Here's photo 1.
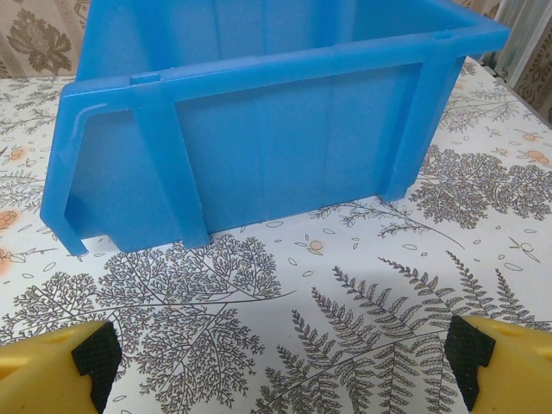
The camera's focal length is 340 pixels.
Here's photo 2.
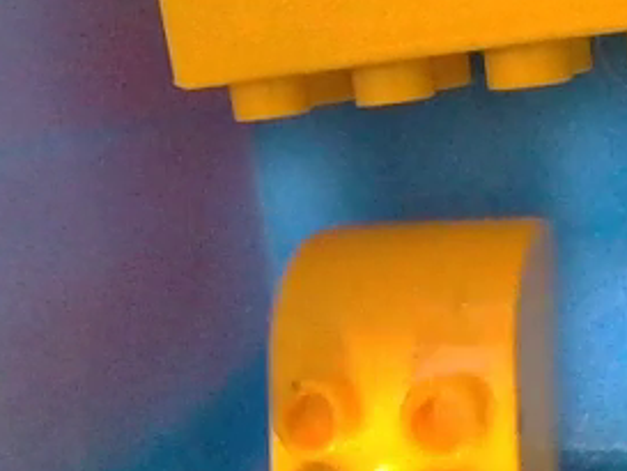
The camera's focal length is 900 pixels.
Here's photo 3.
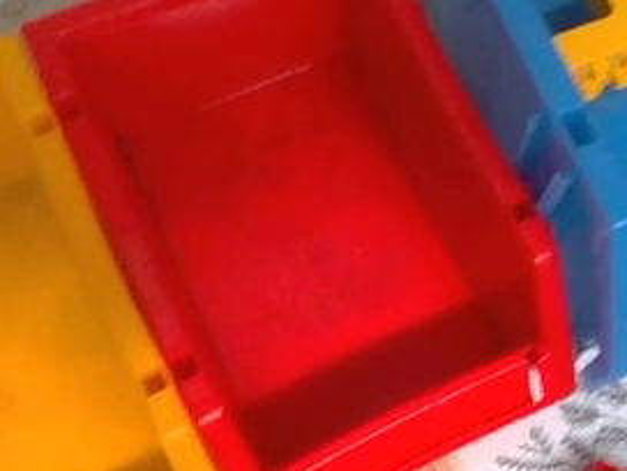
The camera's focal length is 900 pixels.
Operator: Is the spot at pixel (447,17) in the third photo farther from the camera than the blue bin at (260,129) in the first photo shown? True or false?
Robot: true
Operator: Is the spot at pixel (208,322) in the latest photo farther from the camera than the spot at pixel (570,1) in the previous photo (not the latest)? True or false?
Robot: true
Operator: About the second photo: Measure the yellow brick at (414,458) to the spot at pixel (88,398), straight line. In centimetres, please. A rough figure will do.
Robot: approx. 4 centimetres
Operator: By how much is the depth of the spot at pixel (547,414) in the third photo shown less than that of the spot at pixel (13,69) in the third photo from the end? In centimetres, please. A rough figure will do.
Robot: 8 centimetres
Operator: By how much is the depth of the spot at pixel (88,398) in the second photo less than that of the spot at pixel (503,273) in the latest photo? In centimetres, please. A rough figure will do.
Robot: 20 centimetres
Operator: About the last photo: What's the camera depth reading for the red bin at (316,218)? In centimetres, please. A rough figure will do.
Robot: approx. 36 centimetres
